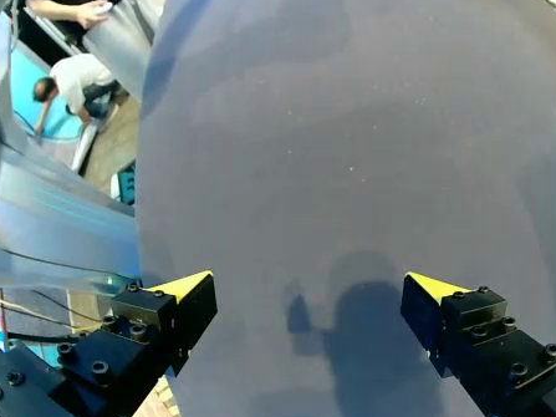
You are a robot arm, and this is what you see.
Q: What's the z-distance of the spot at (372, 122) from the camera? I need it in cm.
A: roughly 28.2 cm
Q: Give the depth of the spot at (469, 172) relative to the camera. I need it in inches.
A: roughly 9.1 in
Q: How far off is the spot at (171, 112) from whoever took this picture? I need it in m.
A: roughly 0.395 m
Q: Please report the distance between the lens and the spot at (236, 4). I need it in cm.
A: roughly 44.0 cm
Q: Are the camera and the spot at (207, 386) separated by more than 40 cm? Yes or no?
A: no
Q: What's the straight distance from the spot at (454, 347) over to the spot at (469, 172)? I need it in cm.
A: roughly 24.5 cm
